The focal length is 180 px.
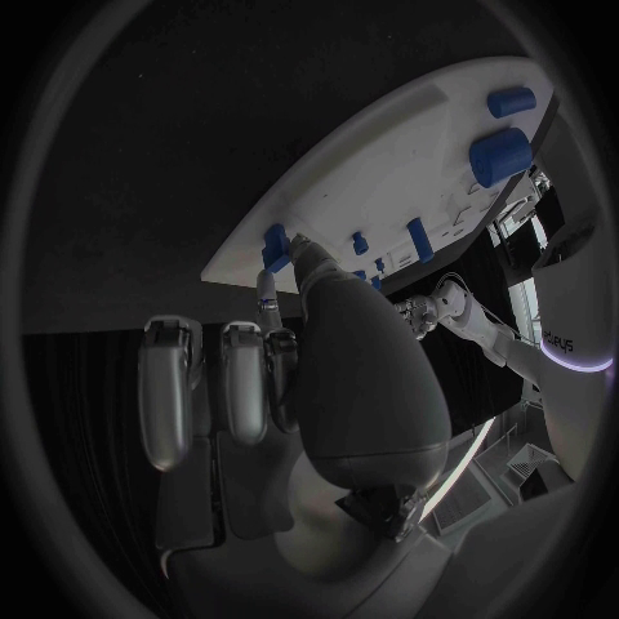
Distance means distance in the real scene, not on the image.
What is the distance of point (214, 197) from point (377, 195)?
0.111 meters

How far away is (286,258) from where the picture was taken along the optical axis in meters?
0.124

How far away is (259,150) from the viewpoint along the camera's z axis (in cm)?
7.9

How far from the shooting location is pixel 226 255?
0.467 feet

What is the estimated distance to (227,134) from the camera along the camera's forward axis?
6.5 centimetres

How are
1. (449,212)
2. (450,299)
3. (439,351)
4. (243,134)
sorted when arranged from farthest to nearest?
(439,351)
(450,299)
(449,212)
(243,134)

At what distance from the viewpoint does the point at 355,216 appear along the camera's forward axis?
0.411ft

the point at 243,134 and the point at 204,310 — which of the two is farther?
the point at 204,310

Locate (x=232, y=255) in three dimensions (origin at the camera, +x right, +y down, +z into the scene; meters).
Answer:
(-0.065, -0.039, 0.146)

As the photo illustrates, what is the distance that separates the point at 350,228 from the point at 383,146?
2.76 inches

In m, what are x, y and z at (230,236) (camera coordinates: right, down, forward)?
(-0.061, -0.047, 0.129)

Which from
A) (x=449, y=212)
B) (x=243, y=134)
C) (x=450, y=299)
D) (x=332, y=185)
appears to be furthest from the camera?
(x=450, y=299)

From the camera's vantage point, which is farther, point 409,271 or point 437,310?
point 409,271

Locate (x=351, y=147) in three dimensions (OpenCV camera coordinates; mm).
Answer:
(25, -69, 75)

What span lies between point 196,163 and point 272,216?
2.46 inches

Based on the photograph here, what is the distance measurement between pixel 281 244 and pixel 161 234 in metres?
0.092

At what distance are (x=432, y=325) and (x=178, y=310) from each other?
0.551 meters

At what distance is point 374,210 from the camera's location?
12.5 cm

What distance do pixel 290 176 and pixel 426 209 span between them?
141 millimetres

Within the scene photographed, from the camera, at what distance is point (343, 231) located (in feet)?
0.464

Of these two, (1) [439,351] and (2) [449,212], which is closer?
(2) [449,212]

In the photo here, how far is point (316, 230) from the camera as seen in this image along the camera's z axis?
5.03 inches

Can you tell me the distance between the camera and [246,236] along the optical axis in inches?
5.15
